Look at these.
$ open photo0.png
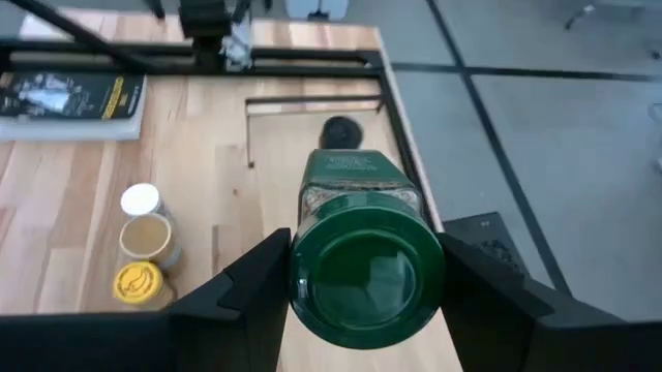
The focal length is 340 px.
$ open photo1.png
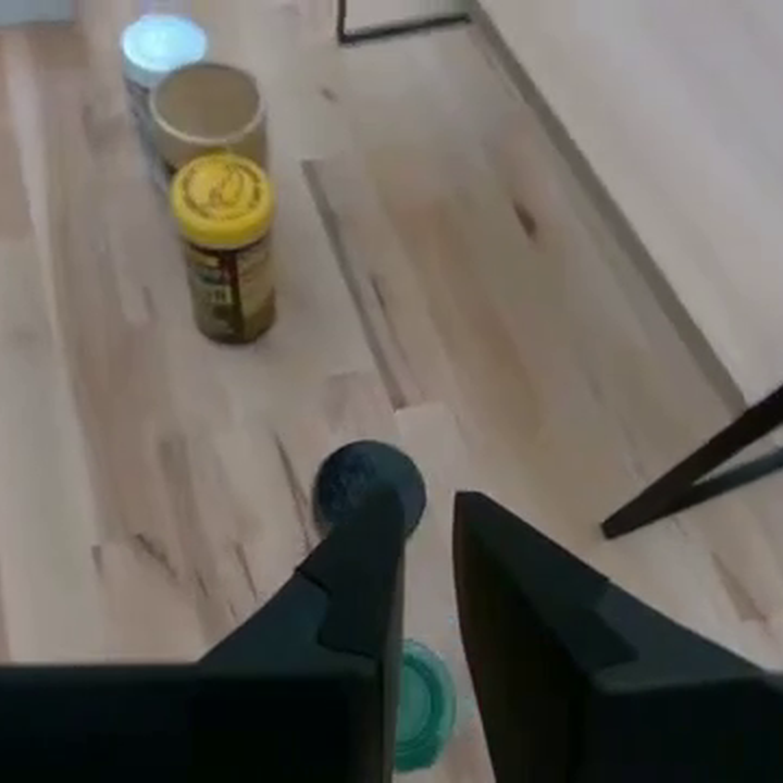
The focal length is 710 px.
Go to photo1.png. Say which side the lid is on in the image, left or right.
left
